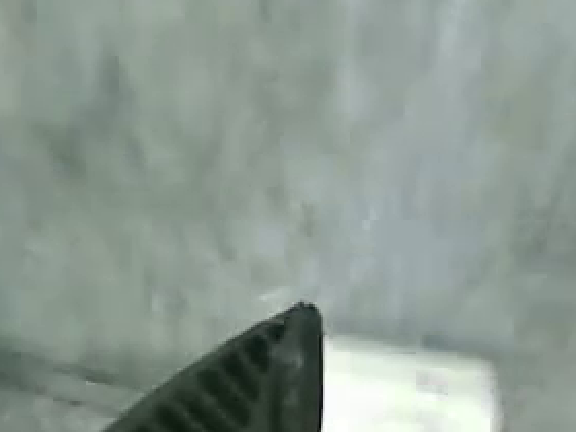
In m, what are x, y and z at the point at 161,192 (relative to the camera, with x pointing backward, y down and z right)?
(-0.181, -0.005, -0.024)

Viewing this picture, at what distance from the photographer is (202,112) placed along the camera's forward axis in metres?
0.177

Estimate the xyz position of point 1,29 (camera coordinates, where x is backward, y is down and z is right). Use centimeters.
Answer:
(-17.5, -3.4, -5.1)

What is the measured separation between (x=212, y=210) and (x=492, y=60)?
0.061 metres

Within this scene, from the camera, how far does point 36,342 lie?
0.189m

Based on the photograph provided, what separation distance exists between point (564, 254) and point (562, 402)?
0.032 metres

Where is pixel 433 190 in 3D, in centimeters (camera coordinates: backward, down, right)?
(-17.9, -0.5, 2.8)

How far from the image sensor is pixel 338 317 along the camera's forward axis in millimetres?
185

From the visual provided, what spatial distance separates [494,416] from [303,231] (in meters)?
0.052

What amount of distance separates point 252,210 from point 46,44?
48 mm

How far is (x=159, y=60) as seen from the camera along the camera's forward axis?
17.5 centimetres

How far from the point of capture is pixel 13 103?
179 mm

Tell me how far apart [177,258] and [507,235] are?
65 mm

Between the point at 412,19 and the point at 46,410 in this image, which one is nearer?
the point at 412,19

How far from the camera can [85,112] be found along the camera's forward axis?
178 millimetres

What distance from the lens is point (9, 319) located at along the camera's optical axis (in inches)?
7.43

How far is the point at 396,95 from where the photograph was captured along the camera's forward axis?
175 mm

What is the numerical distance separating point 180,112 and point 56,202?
0.029m

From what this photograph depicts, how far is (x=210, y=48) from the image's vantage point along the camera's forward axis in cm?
17.4
